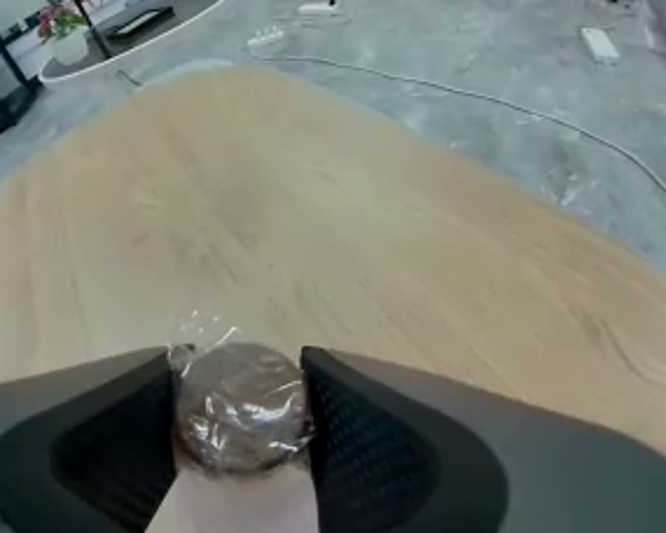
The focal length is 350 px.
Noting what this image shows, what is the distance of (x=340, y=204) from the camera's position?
0.246 metres

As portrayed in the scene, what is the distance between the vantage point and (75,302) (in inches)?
9.27

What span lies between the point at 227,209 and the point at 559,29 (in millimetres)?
1607

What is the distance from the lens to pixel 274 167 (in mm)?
277

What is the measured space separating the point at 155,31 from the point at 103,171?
57.3cm

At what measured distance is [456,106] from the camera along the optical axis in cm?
98.8

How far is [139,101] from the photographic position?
0.381 metres

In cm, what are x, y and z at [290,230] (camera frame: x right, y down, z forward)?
(-2.8, -2.4, 24.2)

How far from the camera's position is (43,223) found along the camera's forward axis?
0.287 metres

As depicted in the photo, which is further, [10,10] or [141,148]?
[10,10]

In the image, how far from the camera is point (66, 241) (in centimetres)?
27.0

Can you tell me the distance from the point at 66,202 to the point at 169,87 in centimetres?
20.6

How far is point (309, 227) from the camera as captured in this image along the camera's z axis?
0.241 meters

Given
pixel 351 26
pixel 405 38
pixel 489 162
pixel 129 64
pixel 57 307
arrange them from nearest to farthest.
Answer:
pixel 57 307
pixel 129 64
pixel 489 162
pixel 405 38
pixel 351 26

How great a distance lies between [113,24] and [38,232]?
100.3 cm

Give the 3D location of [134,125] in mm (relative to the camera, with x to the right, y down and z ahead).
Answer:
(-235, -164, 353)

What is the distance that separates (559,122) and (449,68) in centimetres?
42.2

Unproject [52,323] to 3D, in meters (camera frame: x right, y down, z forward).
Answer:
(-0.215, 0.056, 0.228)

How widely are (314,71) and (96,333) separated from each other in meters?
1.295

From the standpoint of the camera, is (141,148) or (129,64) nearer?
(141,148)

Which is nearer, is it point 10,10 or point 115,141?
point 115,141

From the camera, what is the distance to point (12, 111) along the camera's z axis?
1.622 metres

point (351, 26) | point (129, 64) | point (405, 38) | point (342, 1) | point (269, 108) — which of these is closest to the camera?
point (269, 108)
